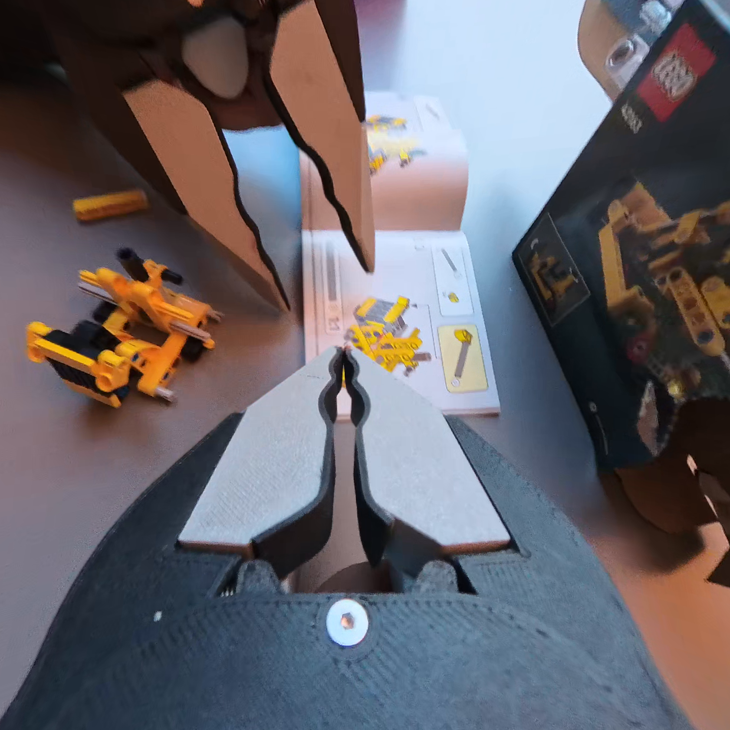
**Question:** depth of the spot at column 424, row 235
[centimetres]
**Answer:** It's about 22.5 centimetres away.

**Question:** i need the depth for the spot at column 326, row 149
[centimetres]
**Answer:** The spot at column 326, row 149 sits about 14.8 centimetres away.

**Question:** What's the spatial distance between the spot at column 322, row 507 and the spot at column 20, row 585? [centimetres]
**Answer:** Roughly 15.4 centimetres.

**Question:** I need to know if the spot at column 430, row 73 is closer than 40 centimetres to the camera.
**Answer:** Yes

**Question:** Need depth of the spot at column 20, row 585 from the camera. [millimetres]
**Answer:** I'd estimate 128 millimetres.

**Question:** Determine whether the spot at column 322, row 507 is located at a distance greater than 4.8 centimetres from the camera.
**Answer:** Yes

